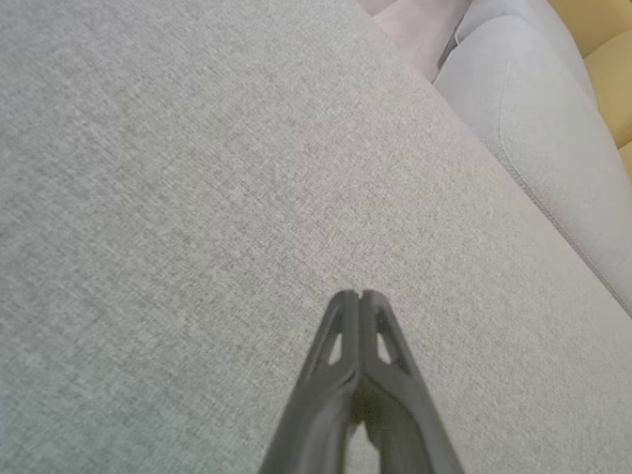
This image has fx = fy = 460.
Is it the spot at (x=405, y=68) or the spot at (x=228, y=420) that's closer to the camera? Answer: Of the spot at (x=405, y=68) and the spot at (x=228, y=420), the one in front from the camera's view is the spot at (x=228, y=420).
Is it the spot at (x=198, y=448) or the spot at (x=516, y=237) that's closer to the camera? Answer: Of the spot at (x=198, y=448) and the spot at (x=516, y=237), the one in front from the camera's view is the spot at (x=198, y=448).
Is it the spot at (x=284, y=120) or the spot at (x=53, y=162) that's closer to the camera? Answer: Of the spot at (x=284, y=120) and the spot at (x=53, y=162), the one in front from the camera's view is the spot at (x=53, y=162).
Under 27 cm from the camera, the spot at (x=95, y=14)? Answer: yep
